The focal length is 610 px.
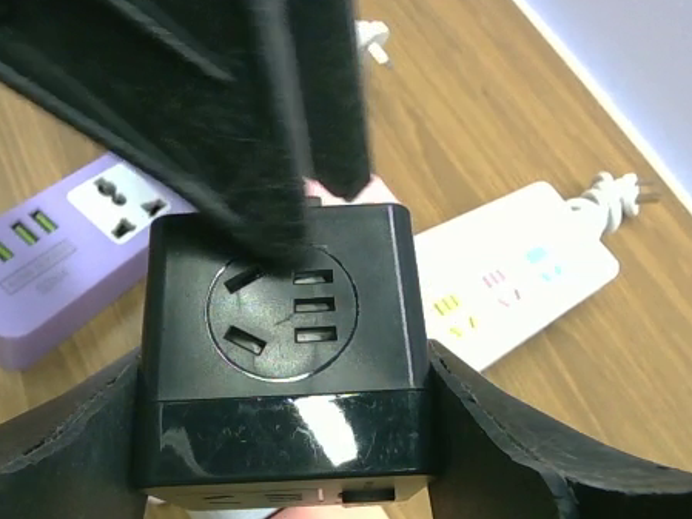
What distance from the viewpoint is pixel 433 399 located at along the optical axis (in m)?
0.120

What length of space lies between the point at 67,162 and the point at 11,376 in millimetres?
119

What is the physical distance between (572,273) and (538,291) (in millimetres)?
36

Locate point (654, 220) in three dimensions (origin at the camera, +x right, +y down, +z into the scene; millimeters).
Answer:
(248, -31, 504)

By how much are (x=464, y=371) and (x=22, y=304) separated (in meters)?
0.181

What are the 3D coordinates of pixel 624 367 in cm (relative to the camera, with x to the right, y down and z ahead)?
(17.6, 6.8, 39.1)

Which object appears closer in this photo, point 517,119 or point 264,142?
point 264,142

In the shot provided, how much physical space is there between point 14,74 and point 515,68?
511 mm

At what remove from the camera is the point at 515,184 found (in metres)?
0.453

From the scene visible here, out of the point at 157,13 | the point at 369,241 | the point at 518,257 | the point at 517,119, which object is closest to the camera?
the point at 157,13

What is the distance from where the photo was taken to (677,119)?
552 millimetres

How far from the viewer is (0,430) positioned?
90 mm

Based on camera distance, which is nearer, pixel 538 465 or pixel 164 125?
pixel 538 465

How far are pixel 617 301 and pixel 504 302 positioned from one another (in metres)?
0.135

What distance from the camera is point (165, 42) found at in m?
0.107

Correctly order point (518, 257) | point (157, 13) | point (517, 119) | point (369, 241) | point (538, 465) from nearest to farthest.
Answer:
point (538, 465)
point (157, 13)
point (369, 241)
point (518, 257)
point (517, 119)

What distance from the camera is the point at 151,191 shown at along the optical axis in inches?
10.89

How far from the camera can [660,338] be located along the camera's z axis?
1.383 feet

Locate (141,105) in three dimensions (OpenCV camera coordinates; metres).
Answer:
(-0.039, -0.029, 0.114)

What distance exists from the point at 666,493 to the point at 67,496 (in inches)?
3.16

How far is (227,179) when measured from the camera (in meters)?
0.116

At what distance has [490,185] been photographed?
0.441 metres

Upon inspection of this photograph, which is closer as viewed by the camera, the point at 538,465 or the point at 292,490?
the point at 538,465
